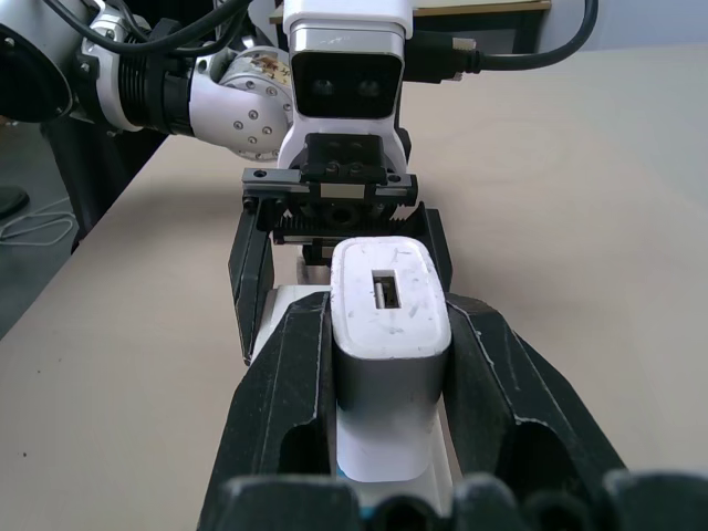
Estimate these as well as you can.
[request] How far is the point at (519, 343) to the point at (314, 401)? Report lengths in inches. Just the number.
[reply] 1.4
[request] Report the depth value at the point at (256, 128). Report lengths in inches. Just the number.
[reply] 10.0
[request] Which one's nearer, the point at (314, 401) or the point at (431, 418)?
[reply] point at (314, 401)
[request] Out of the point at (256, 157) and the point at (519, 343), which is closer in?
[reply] point at (519, 343)
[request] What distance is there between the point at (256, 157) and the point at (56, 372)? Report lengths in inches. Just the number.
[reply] 6.2
